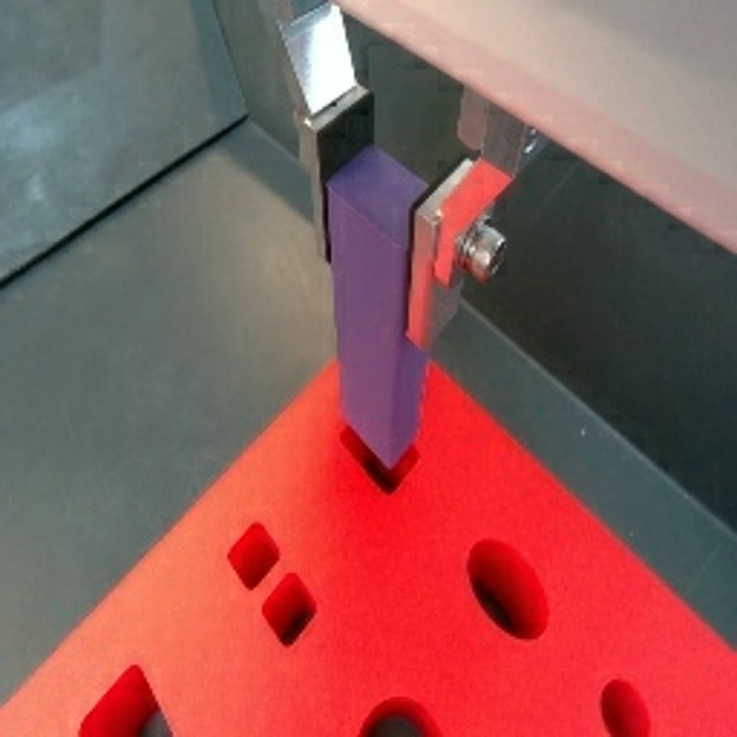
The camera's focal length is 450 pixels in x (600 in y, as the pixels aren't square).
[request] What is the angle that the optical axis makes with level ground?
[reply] 54 degrees
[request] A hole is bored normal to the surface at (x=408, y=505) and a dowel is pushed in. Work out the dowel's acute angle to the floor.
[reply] 89 degrees
